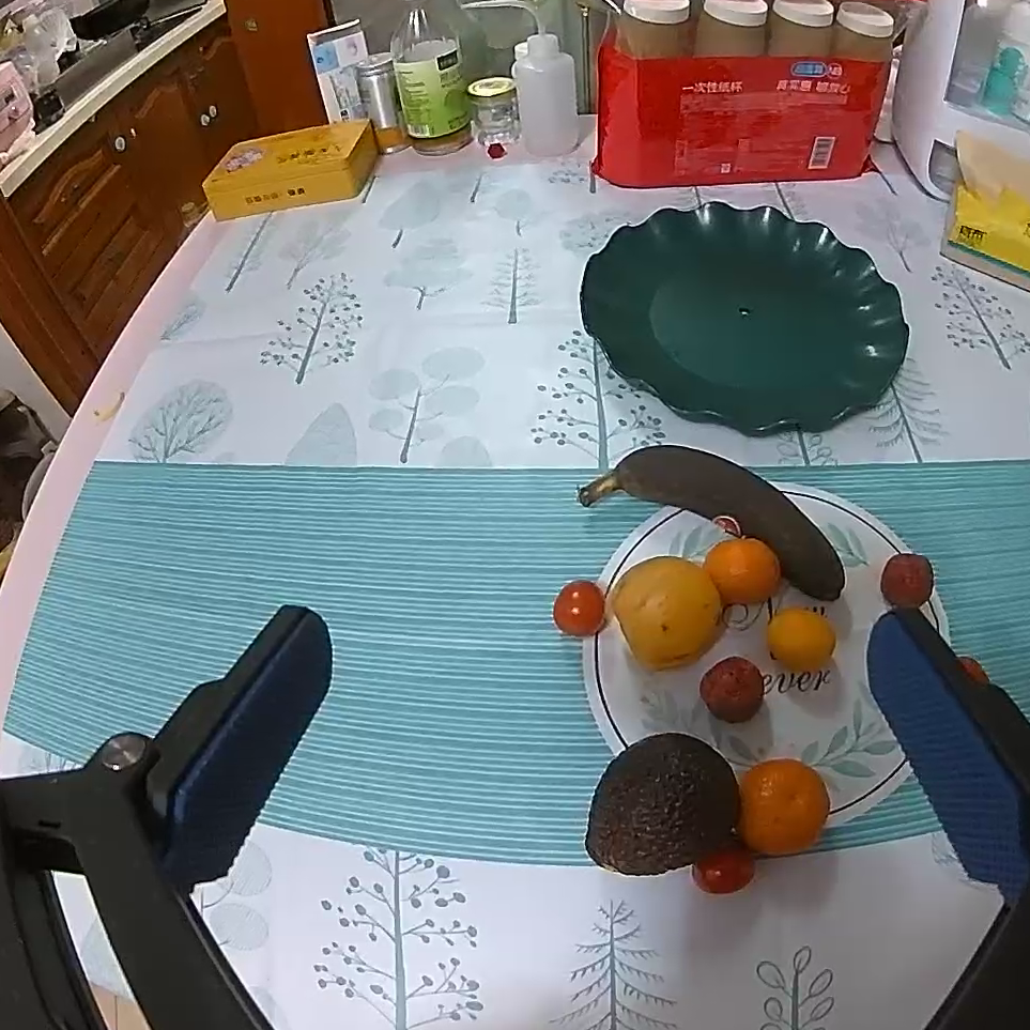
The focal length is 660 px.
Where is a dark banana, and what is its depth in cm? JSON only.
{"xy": [689, 478], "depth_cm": 36.4}
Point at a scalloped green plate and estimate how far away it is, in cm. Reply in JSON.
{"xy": [748, 319], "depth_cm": 47.6}
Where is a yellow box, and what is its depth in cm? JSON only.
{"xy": [314, 165], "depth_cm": 59.2}
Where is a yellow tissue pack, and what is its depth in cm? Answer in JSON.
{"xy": [1010, 227], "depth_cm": 48.3}
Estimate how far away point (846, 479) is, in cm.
39.1
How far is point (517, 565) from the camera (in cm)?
36.4
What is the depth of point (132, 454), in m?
0.422
